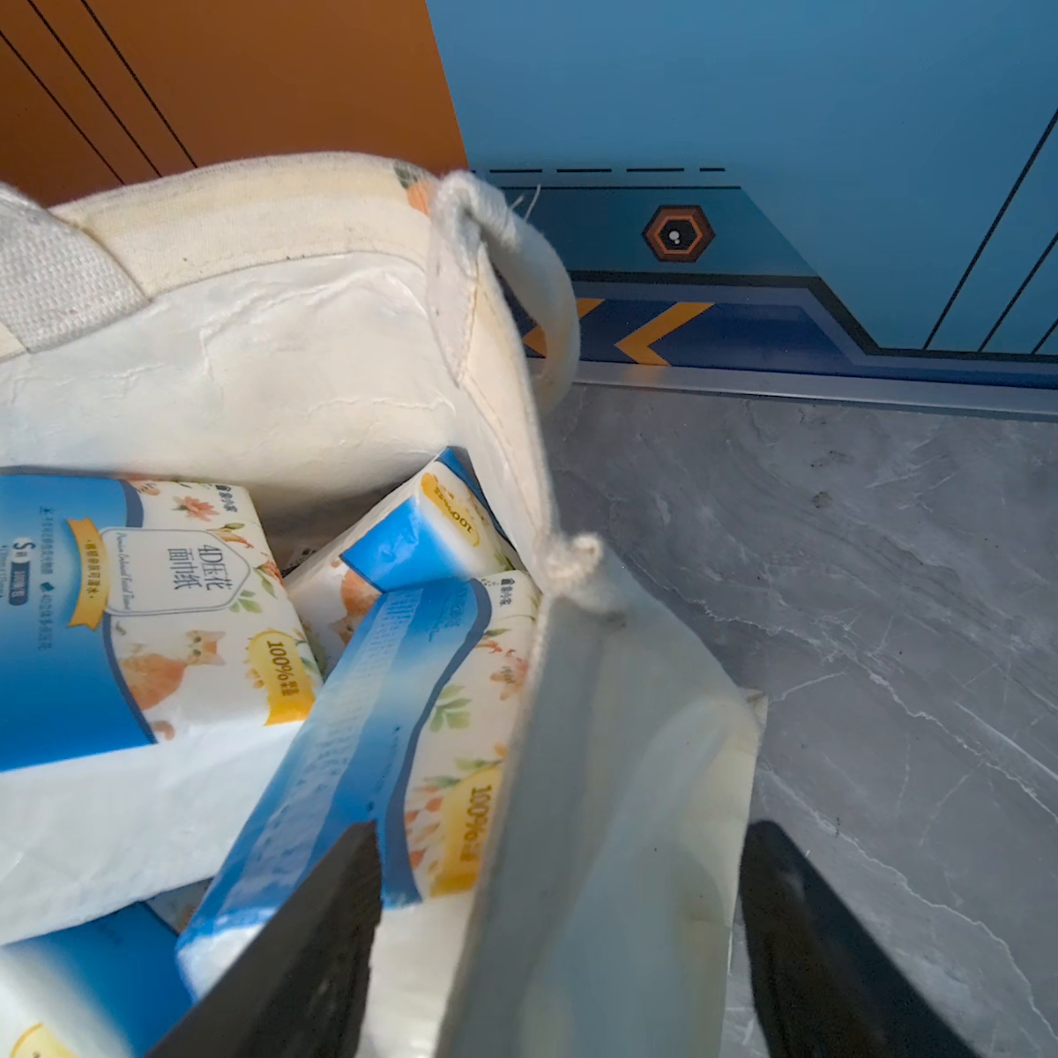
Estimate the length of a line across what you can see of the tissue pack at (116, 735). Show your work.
Actual span: about 13.6 cm
Edges: (102, 913), (137, 480)
Span in pixels = sqrt((137 - 102)^2 + (913 - 480)^2) = 434 px
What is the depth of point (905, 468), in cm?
42.4
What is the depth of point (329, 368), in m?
0.220
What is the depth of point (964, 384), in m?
0.448
